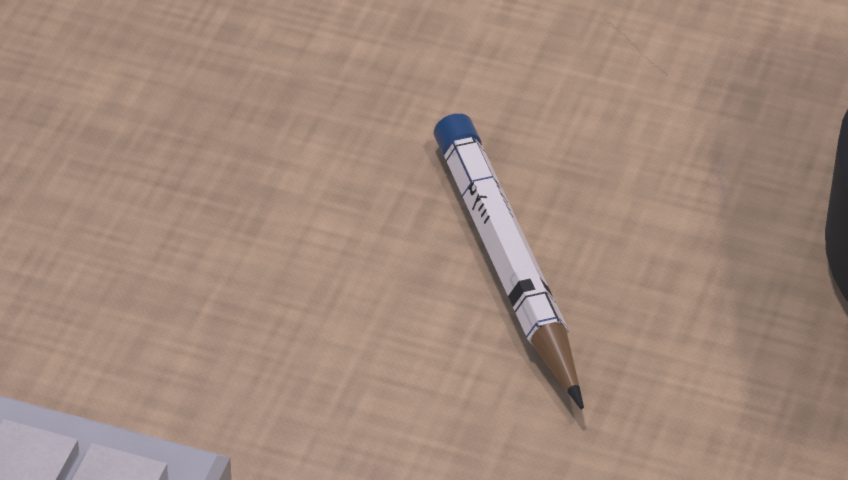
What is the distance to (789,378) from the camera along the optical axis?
25.84 inches

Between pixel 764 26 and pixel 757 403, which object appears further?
pixel 764 26

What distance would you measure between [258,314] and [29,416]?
6.2 centimetres

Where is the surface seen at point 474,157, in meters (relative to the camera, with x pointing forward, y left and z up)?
(0.690, -0.011, 0.018)

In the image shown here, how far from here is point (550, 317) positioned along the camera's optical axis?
656 millimetres

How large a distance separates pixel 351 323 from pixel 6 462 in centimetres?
8.8

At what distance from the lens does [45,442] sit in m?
0.619

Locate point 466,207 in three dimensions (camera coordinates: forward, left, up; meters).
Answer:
(0.691, -0.009, 0.007)

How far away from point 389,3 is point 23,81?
0.088 metres

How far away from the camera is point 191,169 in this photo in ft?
2.291

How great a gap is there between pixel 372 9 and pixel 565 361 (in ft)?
0.411

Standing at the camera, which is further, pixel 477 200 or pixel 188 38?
pixel 188 38

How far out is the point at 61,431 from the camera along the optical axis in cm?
62.5

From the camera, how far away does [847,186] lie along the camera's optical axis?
0.652 m

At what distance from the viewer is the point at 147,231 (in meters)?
0.684

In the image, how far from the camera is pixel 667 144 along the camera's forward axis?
70.6cm

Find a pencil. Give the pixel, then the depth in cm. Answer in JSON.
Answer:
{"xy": [508, 247], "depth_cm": 67.0}
